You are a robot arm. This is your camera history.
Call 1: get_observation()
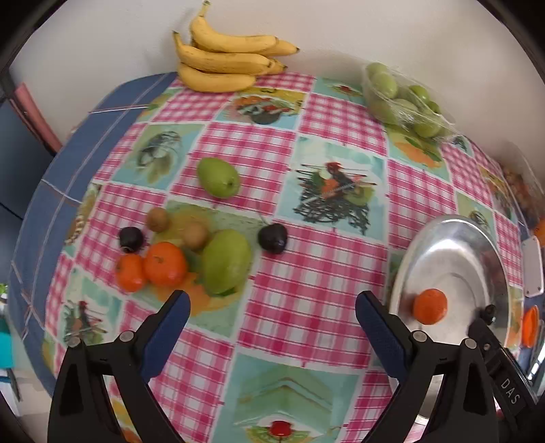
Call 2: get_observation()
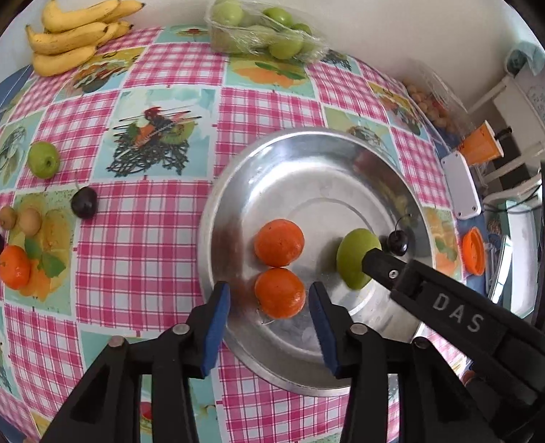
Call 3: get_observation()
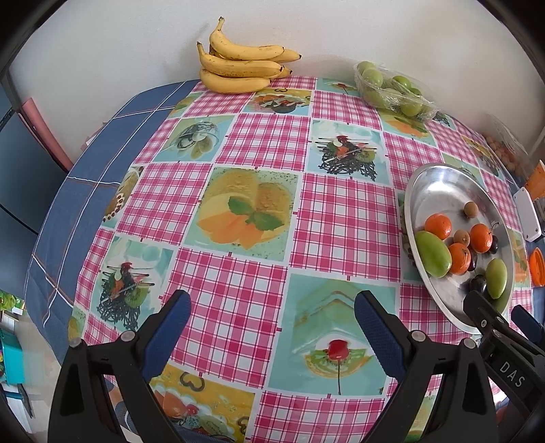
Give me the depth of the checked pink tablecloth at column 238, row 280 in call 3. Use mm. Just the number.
204
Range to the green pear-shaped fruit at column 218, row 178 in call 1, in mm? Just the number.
188
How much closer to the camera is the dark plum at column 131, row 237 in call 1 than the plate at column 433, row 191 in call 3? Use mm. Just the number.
48
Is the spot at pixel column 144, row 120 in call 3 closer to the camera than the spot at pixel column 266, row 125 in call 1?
No
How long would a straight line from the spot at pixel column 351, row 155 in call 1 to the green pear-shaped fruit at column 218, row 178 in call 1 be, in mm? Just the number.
164
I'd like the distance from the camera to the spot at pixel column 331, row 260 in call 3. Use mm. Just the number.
206
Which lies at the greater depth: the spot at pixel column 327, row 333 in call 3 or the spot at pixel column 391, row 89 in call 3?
spot at pixel column 391, row 89 in call 3
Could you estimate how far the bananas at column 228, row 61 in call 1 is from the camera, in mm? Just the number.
247
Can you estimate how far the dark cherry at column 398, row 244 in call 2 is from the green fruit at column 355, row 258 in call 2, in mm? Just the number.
74
